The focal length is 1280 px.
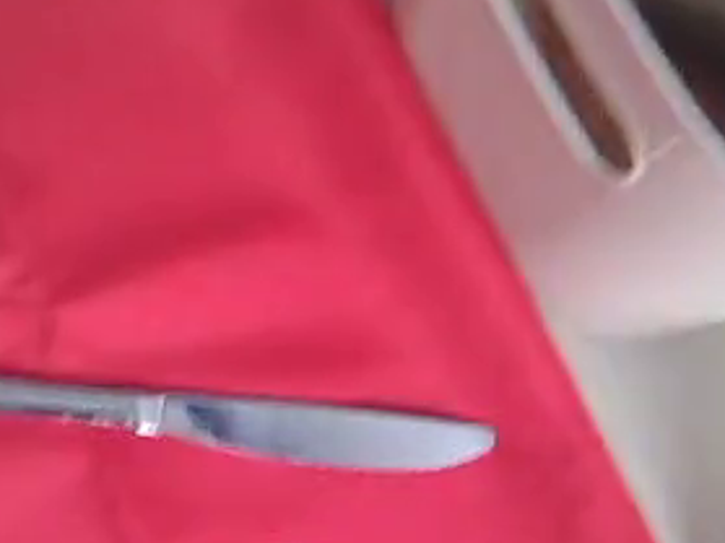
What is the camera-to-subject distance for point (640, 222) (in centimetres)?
32.0

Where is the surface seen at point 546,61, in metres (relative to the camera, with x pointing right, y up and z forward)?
(0.046, 0.053, 0.333)

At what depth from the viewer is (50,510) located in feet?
1.15

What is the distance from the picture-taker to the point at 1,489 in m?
0.35

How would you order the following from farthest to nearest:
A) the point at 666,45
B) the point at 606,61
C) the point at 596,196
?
the point at 666,45
the point at 596,196
the point at 606,61

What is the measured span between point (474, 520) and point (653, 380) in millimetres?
74

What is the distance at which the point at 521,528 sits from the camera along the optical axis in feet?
1.24

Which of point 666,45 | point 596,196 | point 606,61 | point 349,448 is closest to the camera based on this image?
point 606,61

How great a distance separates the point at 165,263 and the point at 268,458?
65mm

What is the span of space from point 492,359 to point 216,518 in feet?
0.31

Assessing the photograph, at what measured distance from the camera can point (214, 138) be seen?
38.8cm

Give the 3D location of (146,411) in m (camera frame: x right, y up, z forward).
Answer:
(-0.062, -0.040, 0.361)

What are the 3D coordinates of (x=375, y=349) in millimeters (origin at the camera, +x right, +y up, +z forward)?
(4, -23, 382)

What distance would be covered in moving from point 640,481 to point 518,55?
0.14 m

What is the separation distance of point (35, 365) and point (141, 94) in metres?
0.09

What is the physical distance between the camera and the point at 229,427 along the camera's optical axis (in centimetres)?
36.6

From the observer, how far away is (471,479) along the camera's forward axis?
37.8 cm

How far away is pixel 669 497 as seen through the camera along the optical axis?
0.39 meters

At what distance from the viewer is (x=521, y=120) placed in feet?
1.15

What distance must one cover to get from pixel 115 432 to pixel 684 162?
0.564 feet

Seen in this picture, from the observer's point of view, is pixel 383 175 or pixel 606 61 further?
pixel 383 175

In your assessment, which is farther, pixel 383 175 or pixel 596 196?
pixel 383 175

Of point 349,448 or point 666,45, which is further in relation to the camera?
point 666,45
